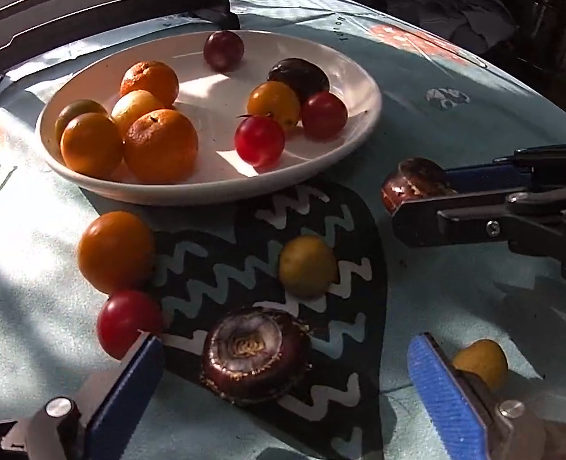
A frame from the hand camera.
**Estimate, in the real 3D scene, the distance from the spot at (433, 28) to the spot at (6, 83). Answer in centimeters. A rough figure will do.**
109 centimeters

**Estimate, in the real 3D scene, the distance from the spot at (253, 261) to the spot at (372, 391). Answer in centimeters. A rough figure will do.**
8 centimeters

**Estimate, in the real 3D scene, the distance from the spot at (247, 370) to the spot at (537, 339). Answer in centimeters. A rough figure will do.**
15 centimeters

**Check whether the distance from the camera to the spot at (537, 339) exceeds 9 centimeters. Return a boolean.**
True

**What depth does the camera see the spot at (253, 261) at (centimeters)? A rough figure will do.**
18 centimeters

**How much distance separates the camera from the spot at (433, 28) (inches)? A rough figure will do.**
35 inches

